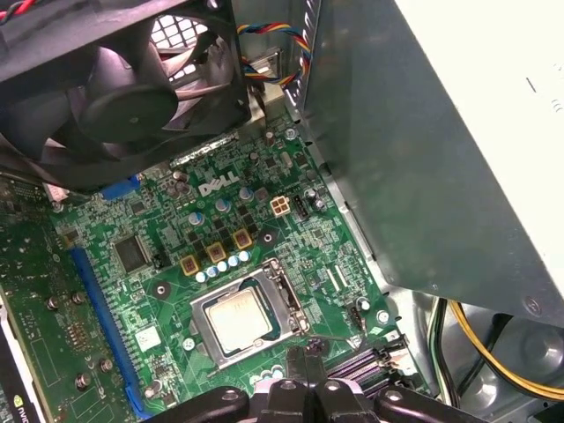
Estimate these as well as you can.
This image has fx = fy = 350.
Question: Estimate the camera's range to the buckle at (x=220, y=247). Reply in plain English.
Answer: The camera can't see the buckle from here.

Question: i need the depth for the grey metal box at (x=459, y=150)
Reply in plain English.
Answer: It's about 9.6 centimeters away.

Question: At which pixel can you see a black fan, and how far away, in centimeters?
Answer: (x=132, y=87), 11.8 centimeters

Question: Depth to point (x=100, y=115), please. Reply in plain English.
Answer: It's about 12.2 centimeters away.

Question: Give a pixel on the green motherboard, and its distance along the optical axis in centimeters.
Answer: (x=291, y=239), 22.6 centimeters

